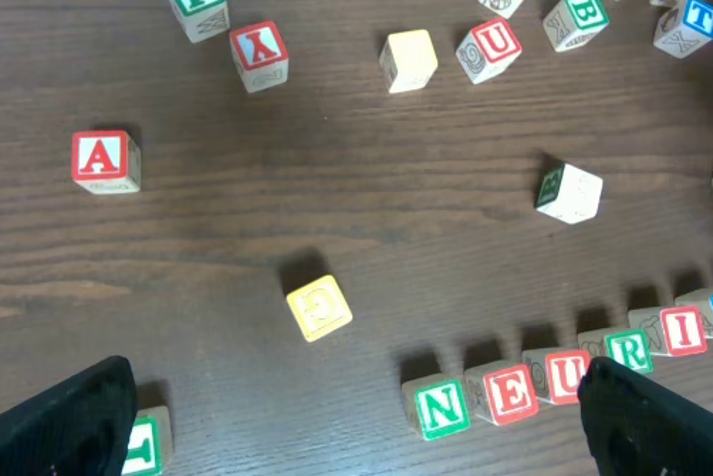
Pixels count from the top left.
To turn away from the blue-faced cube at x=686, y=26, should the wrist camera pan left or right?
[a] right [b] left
[b]
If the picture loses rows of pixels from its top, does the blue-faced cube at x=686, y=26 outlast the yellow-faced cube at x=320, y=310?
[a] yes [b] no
[b]
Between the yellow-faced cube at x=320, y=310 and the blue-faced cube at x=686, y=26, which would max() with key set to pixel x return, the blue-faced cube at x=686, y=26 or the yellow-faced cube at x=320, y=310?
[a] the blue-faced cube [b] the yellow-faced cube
[a]
